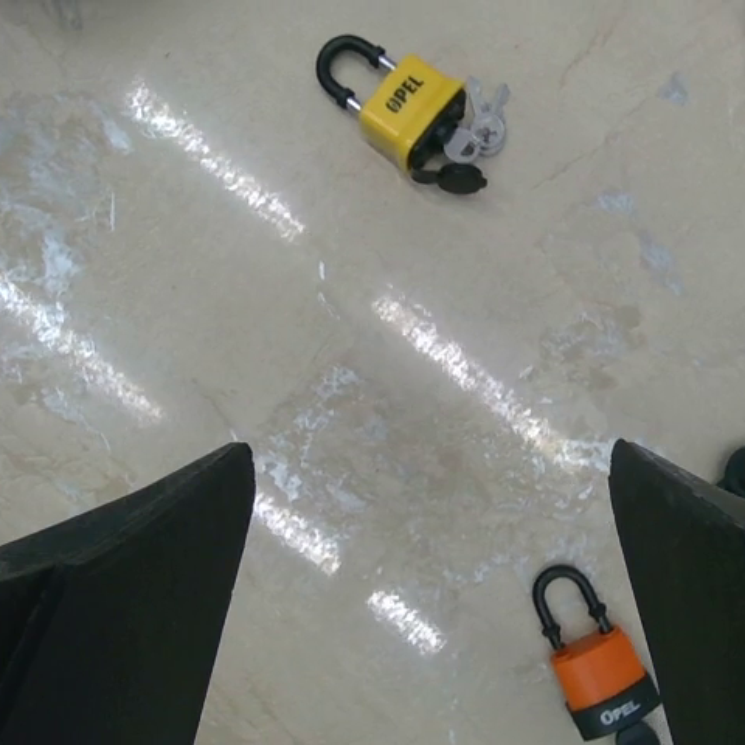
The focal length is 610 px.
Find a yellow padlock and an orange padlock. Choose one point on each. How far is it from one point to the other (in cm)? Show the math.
Yellow padlock: at (401, 106), depth ≈ 29.6 cm
Orange padlock: at (602, 674), depth ≈ 30.9 cm
Difference in the image plane ≈ 30.1 cm
Depth difference = 30.9 − 29.6 = 1.3 cm
Distance = √(difference in the image plane² + depth difference²) = √(30.1² + 1.3²) = 30.1 cm
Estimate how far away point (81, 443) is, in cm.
31.8
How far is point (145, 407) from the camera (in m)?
0.319
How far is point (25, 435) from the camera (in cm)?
31.7
